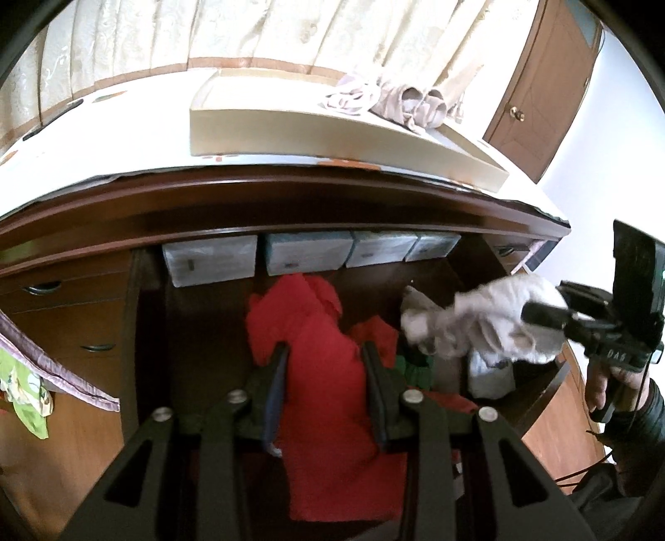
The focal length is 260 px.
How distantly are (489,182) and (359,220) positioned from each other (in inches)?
6.23

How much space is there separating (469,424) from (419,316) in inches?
7.09

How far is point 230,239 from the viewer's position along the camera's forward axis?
224 mm

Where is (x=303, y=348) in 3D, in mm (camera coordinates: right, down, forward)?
(-10, 29, 115)

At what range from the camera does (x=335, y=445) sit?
9.0 centimetres

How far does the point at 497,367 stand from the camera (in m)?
0.257

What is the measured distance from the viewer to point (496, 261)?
0.981 feet

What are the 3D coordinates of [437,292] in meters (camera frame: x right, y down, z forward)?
(0.161, 0.011, 0.340)

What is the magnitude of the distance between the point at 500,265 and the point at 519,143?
125.9 centimetres

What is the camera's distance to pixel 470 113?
2.416 ft

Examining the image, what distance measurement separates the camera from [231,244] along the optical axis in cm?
22.8

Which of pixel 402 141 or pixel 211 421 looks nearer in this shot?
pixel 211 421

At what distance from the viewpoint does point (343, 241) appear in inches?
10.93

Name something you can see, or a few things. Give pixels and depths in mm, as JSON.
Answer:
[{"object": "boxes", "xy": [308, 252], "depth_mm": 273}, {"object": "red garment", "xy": [328, 375], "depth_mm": 106}, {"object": "open drawer", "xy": [150, 333], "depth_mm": 162}, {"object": "red underwear", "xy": [328, 400], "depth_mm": 102}]

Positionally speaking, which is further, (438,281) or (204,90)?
(438,281)

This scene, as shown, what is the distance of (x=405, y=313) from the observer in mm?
262

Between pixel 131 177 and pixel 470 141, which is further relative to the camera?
pixel 470 141

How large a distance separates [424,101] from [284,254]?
10.64 inches
